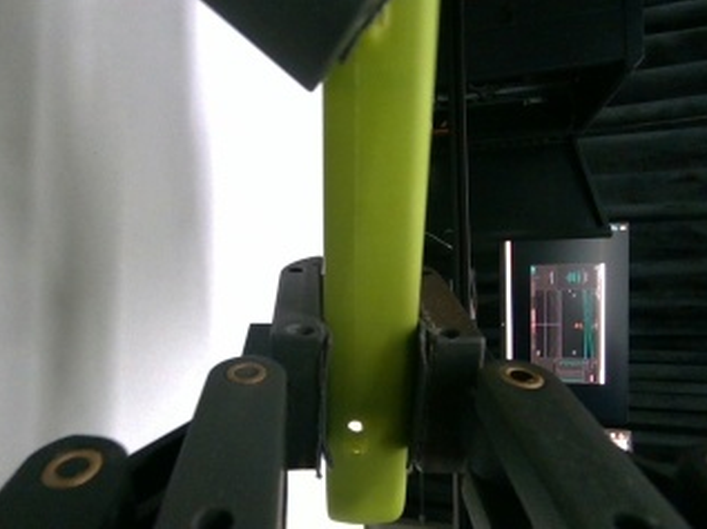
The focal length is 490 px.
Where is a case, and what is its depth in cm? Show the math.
Location: (373, 271)
Edge pixels: (324, 253), (422, 259)
Size in the image = √((422 − 324)² + (259 − 253)²) = 98 px
Real size ≈ 1.6 cm
Distance from the camera = focal length × real size / size in the image = 490 × 1.6 / 98 = 8.0 cm
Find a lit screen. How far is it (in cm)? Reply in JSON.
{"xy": [567, 322], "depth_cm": 115.1}
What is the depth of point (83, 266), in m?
0.136
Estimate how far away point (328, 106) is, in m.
0.070
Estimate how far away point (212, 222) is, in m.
0.205
